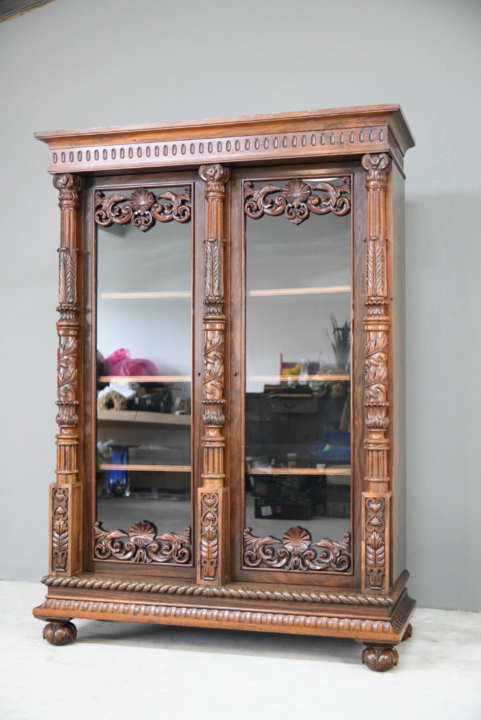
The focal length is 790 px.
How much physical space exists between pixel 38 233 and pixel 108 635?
82.4 inches

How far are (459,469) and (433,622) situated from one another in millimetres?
677

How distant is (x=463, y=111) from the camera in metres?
3.62

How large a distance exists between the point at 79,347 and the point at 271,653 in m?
1.41

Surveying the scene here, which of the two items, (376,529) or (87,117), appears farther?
(87,117)

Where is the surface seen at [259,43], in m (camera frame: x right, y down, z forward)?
(0.09, -1.56, 3.90)

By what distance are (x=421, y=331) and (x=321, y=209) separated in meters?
0.92

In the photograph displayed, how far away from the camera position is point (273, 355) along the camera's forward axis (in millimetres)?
3080

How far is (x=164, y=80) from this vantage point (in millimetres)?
4027

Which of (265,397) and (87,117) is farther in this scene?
(87,117)

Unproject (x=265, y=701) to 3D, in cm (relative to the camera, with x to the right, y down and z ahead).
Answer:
(8, 107, 247)

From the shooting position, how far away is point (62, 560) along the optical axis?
10.2 feet

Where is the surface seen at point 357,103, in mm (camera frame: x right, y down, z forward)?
(556, -1218, 3746)

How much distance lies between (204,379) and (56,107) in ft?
6.50

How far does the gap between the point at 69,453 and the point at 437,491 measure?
5.44ft

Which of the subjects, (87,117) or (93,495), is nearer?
(93,495)

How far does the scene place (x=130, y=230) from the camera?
10.5 ft

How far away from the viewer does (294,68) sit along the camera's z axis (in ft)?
12.6

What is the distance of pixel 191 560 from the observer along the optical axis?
3072 millimetres

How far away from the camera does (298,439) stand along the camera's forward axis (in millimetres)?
3041

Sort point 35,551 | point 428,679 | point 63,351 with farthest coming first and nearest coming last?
point 35,551 > point 63,351 > point 428,679

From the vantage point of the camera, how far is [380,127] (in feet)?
9.51

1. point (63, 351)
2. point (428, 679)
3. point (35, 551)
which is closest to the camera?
point (428, 679)
